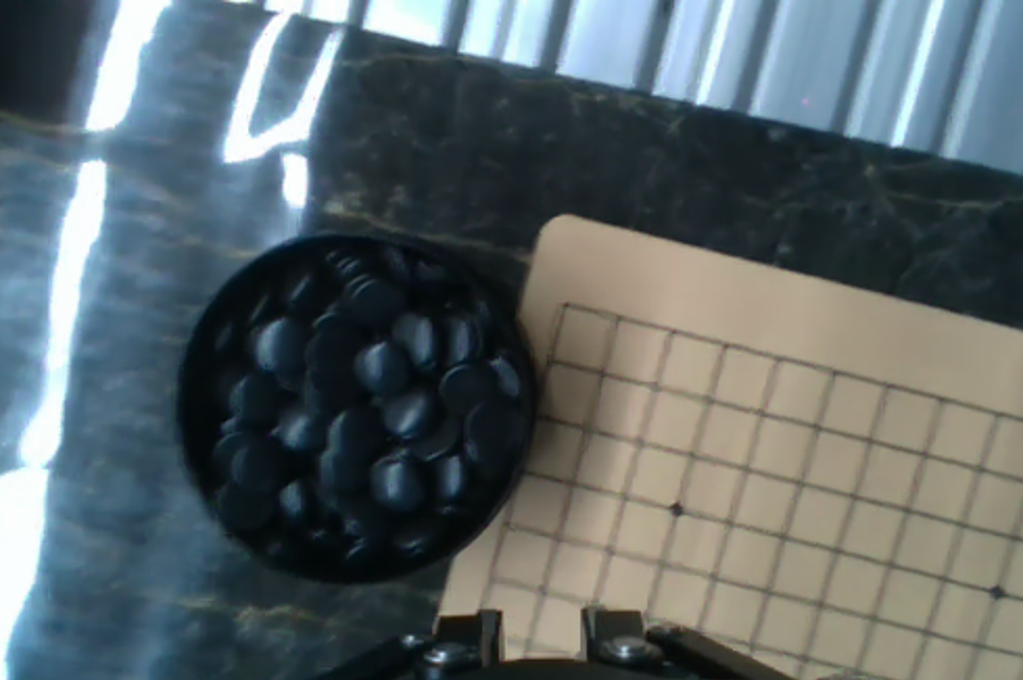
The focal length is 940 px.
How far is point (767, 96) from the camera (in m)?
0.38
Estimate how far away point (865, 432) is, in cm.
38.6
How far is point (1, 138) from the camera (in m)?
0.39
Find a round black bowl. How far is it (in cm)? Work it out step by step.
Position in the image: (291, 363)
Edges: (180, 381), (528, 439)
Size in the image = √((528 - 180)² + (439 - 381)²) = 353 px
Real size ≈ 12.8 cm
Distance from the camera = focal length · real size / size in the image = 940 · 12.8 / 353 = 34.1 cm
